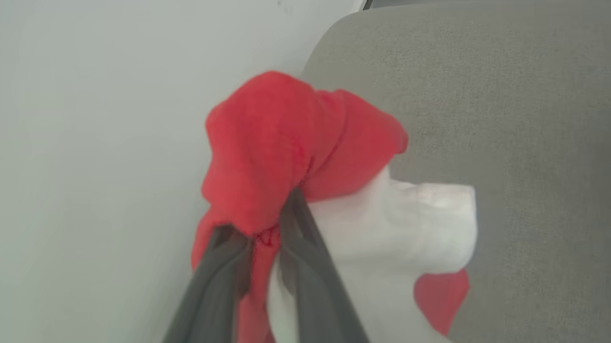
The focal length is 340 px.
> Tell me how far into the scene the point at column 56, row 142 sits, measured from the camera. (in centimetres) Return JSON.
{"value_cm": 39.0}
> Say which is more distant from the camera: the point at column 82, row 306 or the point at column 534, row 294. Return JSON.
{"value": "point at column 82, row 306"}
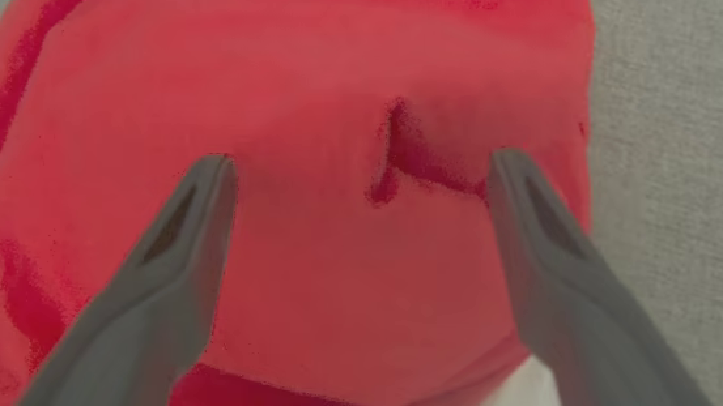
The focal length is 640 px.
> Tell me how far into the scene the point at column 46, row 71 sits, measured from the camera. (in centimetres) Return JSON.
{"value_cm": 16.8}
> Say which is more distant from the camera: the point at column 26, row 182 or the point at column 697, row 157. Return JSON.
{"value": "point at column 697, row 157"}
